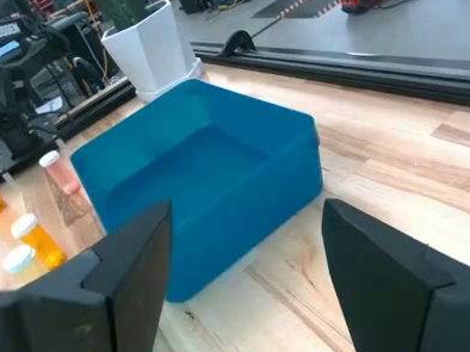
How far forward along the approach axis does the blue bin near (214, 149) sit relative to the gripper's fingertips?
349 millimeters.
